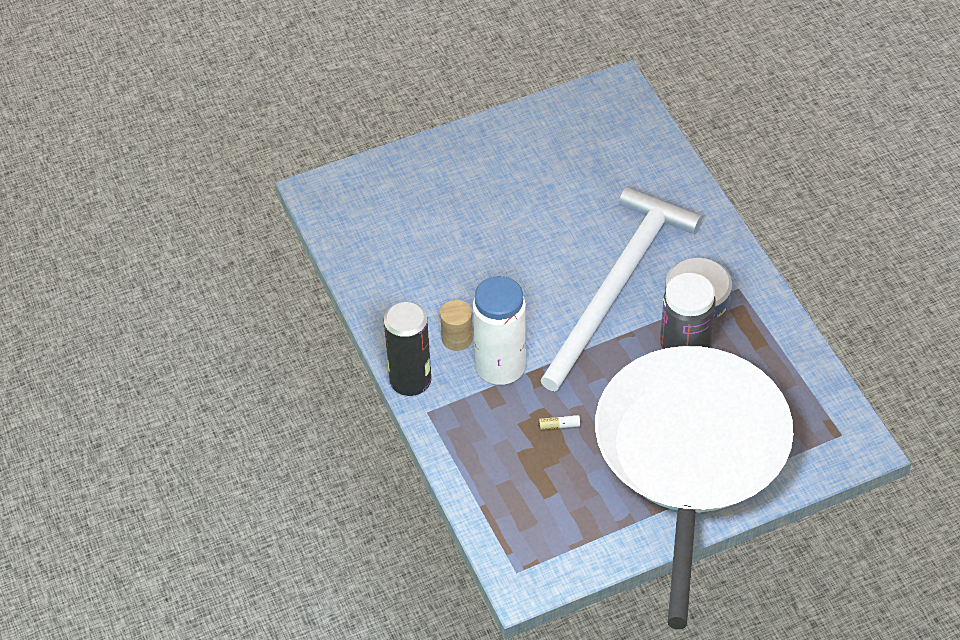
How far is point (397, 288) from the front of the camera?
2.711 meters

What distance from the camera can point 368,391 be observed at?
353.4 centimetres

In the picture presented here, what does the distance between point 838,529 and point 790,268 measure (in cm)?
54.2

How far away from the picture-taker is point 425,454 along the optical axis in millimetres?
2552

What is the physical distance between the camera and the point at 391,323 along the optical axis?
2508 mm

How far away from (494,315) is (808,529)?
3.453 feet

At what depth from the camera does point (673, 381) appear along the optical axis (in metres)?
2.601

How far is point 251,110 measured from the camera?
12.917 feet

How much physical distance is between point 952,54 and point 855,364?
78.1 centimetres

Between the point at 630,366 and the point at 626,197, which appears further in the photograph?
the point at 626,197

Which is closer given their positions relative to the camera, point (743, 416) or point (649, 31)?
point (743, 416)

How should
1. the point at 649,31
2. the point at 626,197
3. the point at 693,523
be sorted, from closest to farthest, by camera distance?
the point at 693,523, the point at 626,197, the point at 649,31

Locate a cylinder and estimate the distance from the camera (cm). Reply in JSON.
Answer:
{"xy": [456, 325], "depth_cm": 260.4}

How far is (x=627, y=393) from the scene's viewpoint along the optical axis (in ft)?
8.452

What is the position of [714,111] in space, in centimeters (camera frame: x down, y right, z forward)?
(-39.4, 44.3, 390.9)

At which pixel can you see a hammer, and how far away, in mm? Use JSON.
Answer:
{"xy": [618, 276], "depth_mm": 2682}

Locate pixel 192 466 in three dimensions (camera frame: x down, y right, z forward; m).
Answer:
(0.244, -0.479, 3.449)

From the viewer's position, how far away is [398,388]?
2594 mm

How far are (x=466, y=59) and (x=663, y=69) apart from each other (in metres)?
0.380
